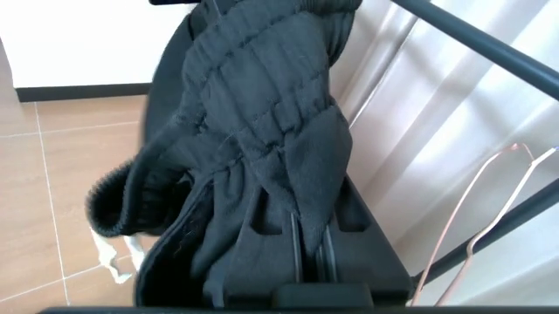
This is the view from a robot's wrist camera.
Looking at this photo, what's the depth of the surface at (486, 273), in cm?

About 62.7 cm.

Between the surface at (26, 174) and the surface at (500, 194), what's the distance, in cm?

About 172.4 cm.

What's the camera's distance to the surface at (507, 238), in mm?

About 575 mm.

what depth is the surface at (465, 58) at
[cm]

About 57.2 cm.

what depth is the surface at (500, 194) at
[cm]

About 56.2 cm.

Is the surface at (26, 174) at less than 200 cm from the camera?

Yes.

